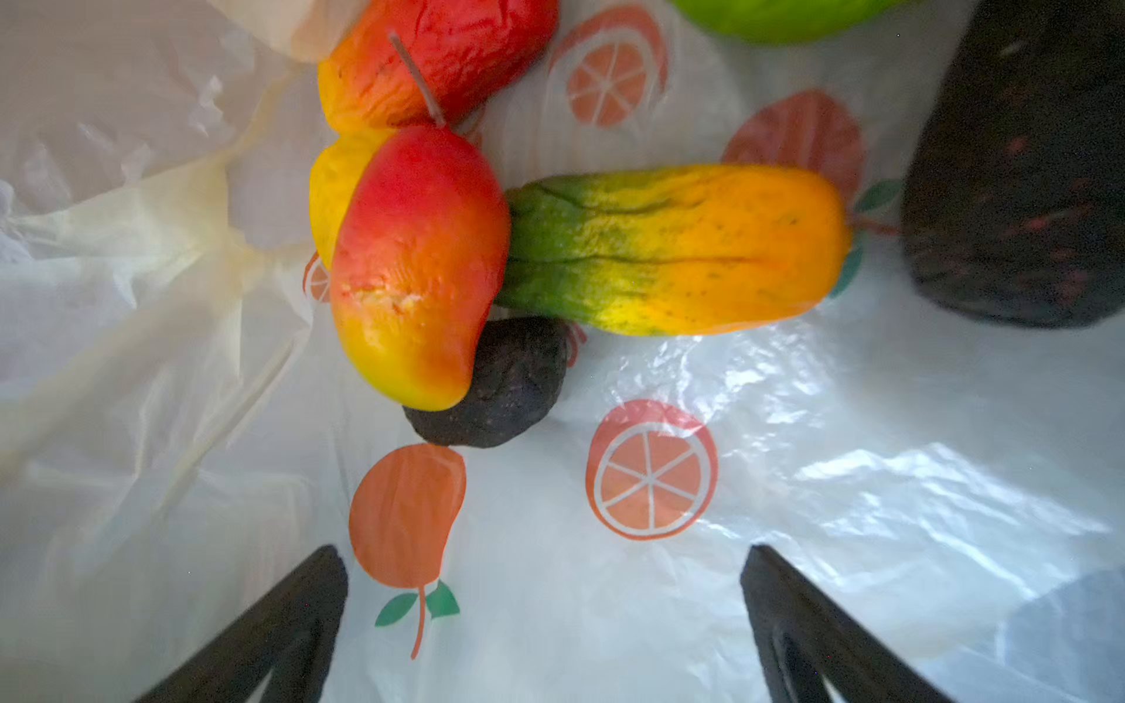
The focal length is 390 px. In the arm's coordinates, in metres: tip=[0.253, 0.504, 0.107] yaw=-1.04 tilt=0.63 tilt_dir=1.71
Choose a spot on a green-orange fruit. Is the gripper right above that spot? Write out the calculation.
Green-orange fruit: pixel (670, 249)
Spot straight below the gripper: (659, 427)
Offset right in the image ~ 0.012 m
Offset up in the image ~ 0.068 m
Image right, in the arm's axes = (cos(yaw), sin(yaw)) = (cos(-1.04), sin(-1.04)) = (0.506, -0.862)
Image up, in the arm's axes = (-sin(yaw), cos(yaw)) = (0.862, 0.506)
Move = offset right * image right + offset up * image up = 0.012 * (0.506, -0.862) + 0.068 * (0.862, 0.506) = (0.065, 0.024) m
Target = tip + move = (0.253, 0.504) + (0.065, 0.024) = (0.318, 0.528) m
Length of the move = sqrt(0.065**2 + 0.024**2) = 0.069 m
Lined up (within 0.02 m)? 0.069 >= 0.02, so no
